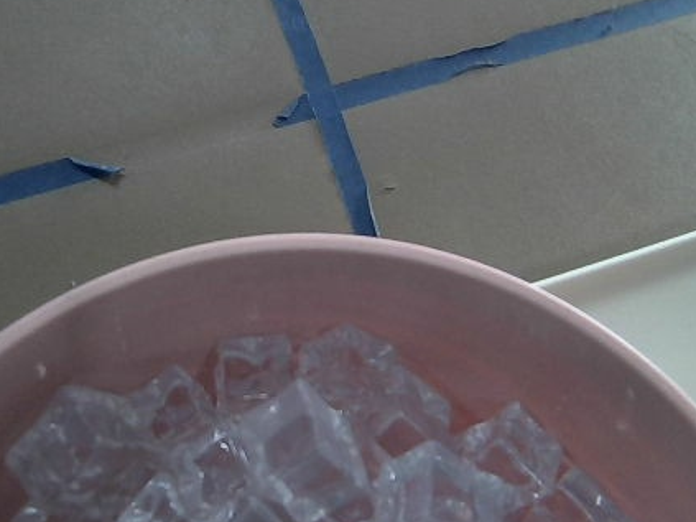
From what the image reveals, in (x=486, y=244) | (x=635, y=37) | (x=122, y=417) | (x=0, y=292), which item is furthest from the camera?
(x=635, y=37)

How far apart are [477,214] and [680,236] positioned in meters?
0.075

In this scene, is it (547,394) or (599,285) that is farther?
(599,285)

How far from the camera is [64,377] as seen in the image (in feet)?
0.559

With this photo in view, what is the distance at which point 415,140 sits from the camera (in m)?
0.280

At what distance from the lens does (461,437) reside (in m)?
0.200

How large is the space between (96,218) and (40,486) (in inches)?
4.19

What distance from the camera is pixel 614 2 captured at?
30.8 cm

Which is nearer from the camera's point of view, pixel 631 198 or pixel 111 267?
pixel 111 267

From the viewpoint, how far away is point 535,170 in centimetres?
28.5

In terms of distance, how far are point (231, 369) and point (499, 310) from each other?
6.8 cm

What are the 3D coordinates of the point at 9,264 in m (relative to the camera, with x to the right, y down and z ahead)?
(-0.113, 0.001, 0.244)

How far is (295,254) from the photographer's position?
0.551 feet

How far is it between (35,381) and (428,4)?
206 millimetres

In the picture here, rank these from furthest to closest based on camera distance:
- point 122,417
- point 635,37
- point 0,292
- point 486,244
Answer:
point 635,37 → point 486,244 → point 0,292 → point 122,417

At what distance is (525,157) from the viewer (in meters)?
0.286

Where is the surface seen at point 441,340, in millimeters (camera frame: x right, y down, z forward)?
(23, 20, 191)

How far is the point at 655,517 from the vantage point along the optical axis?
0.185m

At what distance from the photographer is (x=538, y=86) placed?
0.294m

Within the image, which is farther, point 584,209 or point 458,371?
point 584,209

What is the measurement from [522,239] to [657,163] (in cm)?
6.2

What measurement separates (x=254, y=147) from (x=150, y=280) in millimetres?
114

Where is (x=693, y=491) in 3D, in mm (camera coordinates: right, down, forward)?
(76, 51, 173)
